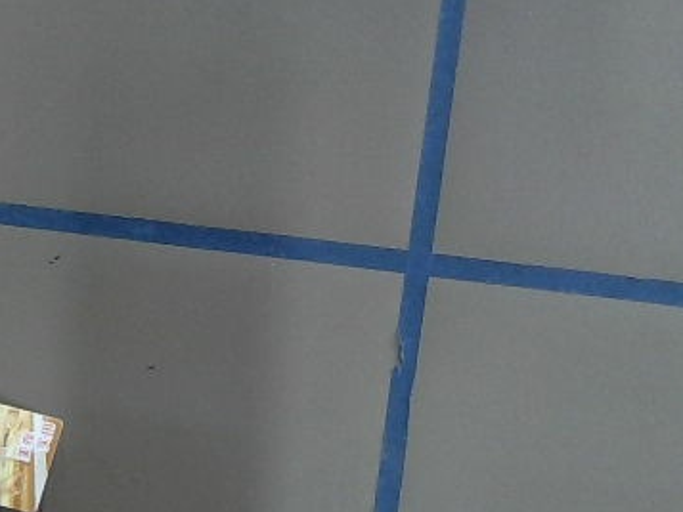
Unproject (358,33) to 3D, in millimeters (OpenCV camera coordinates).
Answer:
(7, -95, 381)

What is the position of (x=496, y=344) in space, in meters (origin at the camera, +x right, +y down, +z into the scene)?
(0.065, 0.037, 0.382)

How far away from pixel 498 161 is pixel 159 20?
15.8 cm

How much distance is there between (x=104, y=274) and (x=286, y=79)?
0.383 feet

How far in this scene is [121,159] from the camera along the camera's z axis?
382mm

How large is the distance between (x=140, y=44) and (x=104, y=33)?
1.7 cm

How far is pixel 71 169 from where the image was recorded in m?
0.382

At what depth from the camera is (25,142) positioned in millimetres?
382

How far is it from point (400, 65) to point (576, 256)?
0.109 meters

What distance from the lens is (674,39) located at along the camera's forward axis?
0.381 meters

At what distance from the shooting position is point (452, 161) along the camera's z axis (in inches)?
15.03

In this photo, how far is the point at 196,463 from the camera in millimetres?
383

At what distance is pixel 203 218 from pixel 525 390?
0.155m

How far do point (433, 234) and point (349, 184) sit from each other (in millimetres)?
41

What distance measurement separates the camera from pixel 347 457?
38.3 centimetres

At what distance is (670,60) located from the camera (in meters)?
0.381

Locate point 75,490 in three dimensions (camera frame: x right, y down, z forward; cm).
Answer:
(-11.8, 10.4, 38.2)

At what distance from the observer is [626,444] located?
1.256 feet
